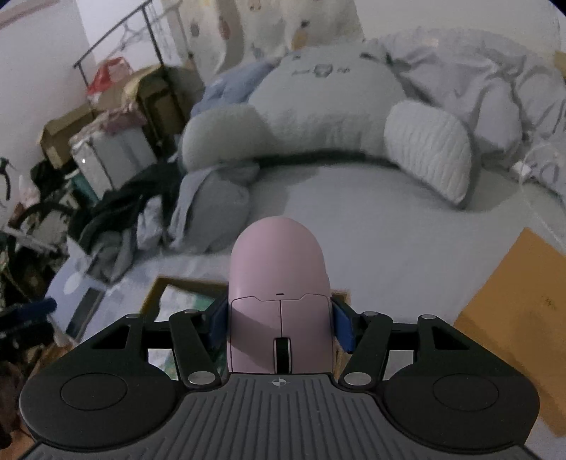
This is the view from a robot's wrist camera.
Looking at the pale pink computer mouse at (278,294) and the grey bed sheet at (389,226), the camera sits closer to the pale pink computer mouse.
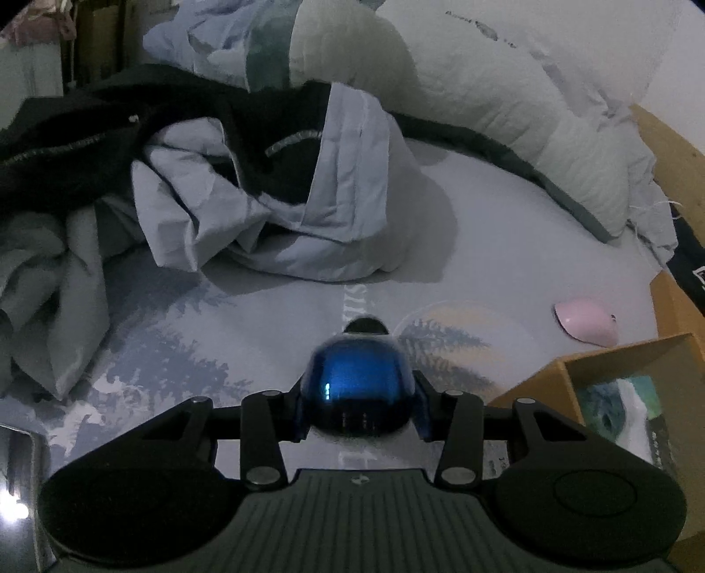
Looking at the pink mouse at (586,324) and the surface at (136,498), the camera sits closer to the surface at (136,498).
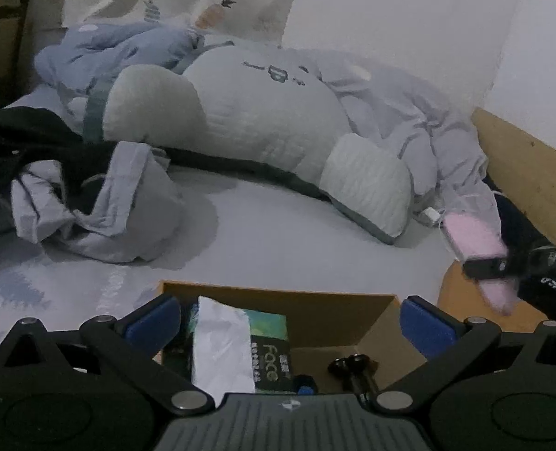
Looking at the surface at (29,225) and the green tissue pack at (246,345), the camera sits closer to the green tissue pack at (246,345).
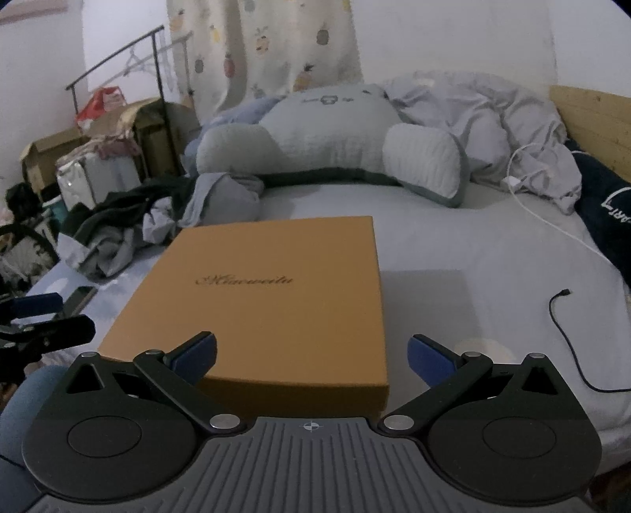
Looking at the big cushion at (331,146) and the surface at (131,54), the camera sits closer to the big cushion at (331,146).
